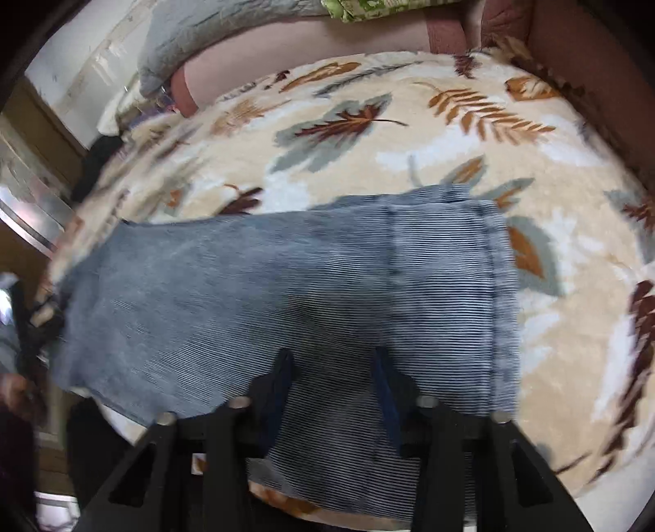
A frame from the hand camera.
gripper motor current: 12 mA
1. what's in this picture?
A black gripper reaches over a folded piece of blue-grey fabric lying on beige cloth printed with leaves, with cushion-like items behind it.
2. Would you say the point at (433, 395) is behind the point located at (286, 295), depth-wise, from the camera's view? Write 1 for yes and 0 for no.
0
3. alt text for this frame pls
Wrist-camera view of a black two-jaw gripper over folded blue-grey striped fabric on a leaf-print surface.
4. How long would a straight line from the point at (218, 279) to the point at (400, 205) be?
approximately 12.6 centimeters
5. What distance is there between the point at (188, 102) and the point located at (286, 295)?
approximately 74.8 centimeters
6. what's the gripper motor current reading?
The gripper motor current reads 12 mA.
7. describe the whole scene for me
A folded blue-grey cloth with fine stripes lies on a beige covering printed with brown, orange and grey leaves. Pinkish-brown padded shapes, a grey fabric item and a bit of green patterned cloth sit along the top. Two black gripper jaws come in from the bottom edge.
